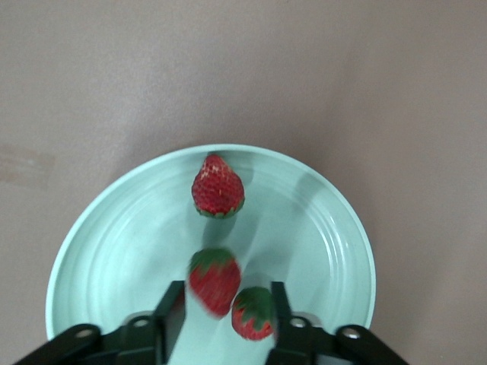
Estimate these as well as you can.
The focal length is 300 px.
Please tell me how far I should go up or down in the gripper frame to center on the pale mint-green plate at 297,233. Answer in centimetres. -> Up by 2.7 centimetres.
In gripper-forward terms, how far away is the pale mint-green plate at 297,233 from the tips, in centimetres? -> 3.8 centimetres.
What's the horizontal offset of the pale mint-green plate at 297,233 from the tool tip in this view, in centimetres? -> Right by 4.5 centimetres.
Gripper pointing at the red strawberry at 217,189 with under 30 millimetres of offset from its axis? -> No.
